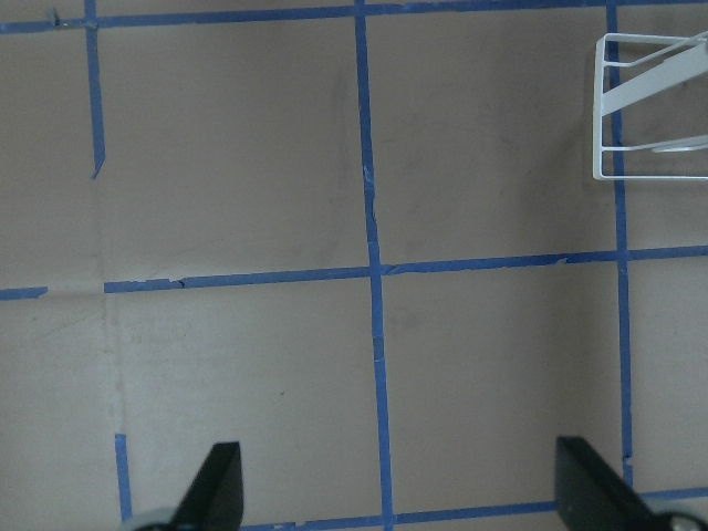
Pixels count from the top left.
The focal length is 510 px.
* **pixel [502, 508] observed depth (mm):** 498
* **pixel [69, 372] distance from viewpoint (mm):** 472
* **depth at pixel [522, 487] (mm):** 498
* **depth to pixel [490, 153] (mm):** 481
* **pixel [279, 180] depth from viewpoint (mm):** 473
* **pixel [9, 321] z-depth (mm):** 467
